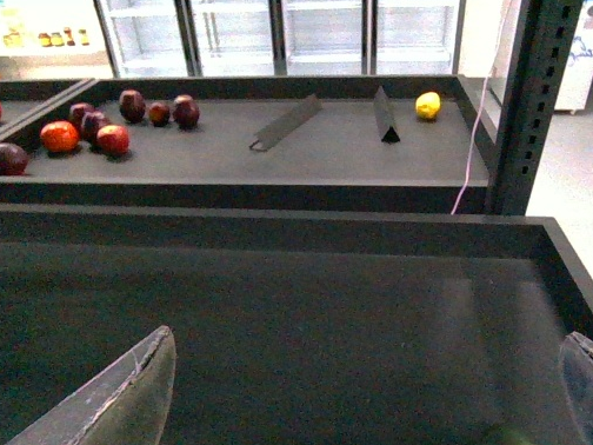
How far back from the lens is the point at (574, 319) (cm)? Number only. 59.6
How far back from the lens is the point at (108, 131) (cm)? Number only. 121.7
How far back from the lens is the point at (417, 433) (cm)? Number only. 49.7
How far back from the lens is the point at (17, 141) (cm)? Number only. 122.9
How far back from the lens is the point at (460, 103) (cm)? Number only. 133.3
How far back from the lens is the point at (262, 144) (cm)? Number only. 119.3
